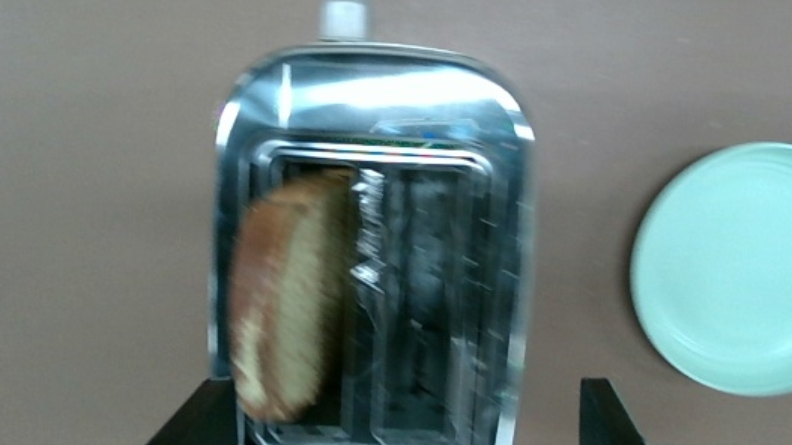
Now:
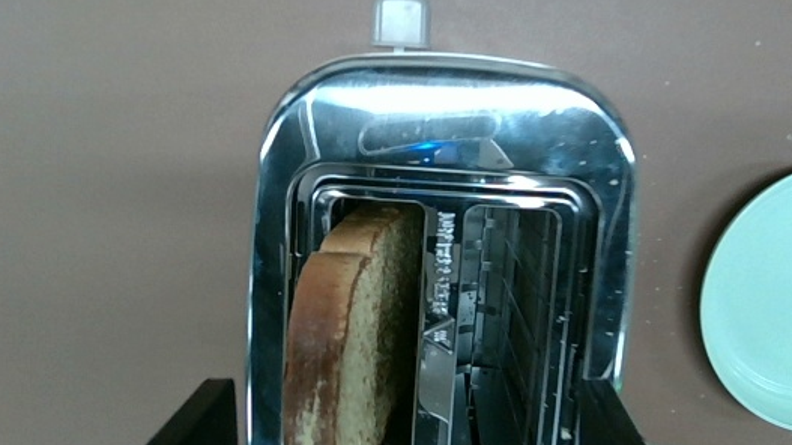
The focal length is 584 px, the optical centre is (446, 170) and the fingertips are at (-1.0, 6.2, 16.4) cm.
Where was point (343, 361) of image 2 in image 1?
[281, 286]
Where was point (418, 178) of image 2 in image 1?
[349, 144]
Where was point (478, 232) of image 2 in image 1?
[403, 192]
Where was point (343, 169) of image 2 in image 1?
[288, 137]
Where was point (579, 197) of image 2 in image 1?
[481, 160]
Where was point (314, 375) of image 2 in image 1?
[256, 292]
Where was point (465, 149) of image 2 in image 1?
[386, 119]
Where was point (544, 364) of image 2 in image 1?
[461, 303]
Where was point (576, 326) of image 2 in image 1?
[484, 270]
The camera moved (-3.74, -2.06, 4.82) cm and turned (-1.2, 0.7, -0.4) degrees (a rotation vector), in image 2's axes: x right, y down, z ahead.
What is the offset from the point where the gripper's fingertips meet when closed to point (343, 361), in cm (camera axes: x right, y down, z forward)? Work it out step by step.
In image 1: (281, 286)
Lens distortion: small
With the camera's turn undone = (281, 286) rotated by (1.2, -0.7, 0.4) degrees = (273, 273)
Parallax in y = 273 − 361 = -88 px
Pixels from centre = 273 − 170 = 103 px
Depth = (focal length × move down − pixels from centre × move ahead) ÷ parallax = (584 × (-2.06) − 103 × 4.82) ÷ (-88) = (-1203.04 − 496.46) ÷ (-88) = -1699.5 ÷ (-88) = 19.3 cm
Right of the camera = (x − centre x) × depth ÷ focal length = (343 − 446) × 19.3 ÷ 584 = -3.4 cm
Down from the camera = (y − centre y) × depth ÷ focal length = (361 − 170) × 19.3 ÷ 584 = 6.3 cm
From the fingertips = (right, down, depth) − fingertips = (-3.4, 6.3, 19.3) − (-1.0, 6.2, 16.4) = (-2.4, 0.1, 2.9) cm
Would closing now pinch that exact spot? no
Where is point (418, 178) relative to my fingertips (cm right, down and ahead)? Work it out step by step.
In image 1: (349, 144)
Lens distortion: small
With the camera's turn undone = (349, 144) rotated by (1.2, -0.7, 0.4) degrees = (342, 131)
Parallax in x = 342 − 418 = -76 px
Pixels from centre = 342 − 446 = -104 px
Depth = (focal length × move right − pixels from centre × move ahead) ÷ parallax = (584 × (-3.74) − (-104) × 4.82) ÷ (-76) = (-2184.16 − (-501.28)) ÷ (-76) = -1682.88 ÷ (-76) = 22.1 cm
Right of the camera = (x − centre x) × depth ÷ focal length = (418 − 446) × 22.1 ÷ 584 = -1.1 cm
Down from the camera = (y − centre y) × depth ÷ focal length = (178 − 170) × 22.1 ÷ 584 = 0.3 cm
From the fingertips = (right, down, depth) − fingertips = (-1.1, 0.3, 22.1) − (-1.0, 6.2, 16.4) = (-0.1, -5.9, 5.7) cm
Would closing now pinch that exact spot? no
